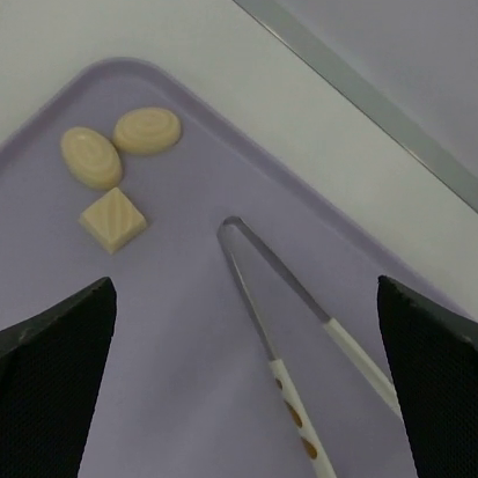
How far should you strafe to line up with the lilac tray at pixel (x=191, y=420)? With respect to the gripper tips, the lateral displacement of the lilac tray at pixel (x=191, y=420) is 1.1 inches left.
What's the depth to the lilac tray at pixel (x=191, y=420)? In camera coordinates, the lilac tray at pixel (x=191, y=420) has a depth of 9.2 inches.
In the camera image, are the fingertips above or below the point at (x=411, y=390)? In the camera image, the fingertips are above the point at (x=411, y=390).
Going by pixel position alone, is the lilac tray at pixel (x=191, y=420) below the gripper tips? Yes.
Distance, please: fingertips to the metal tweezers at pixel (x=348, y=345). Distance from the claw tips to the metal tweezers at pixel (x=348, y=345) is estimated at 5.5 inches.
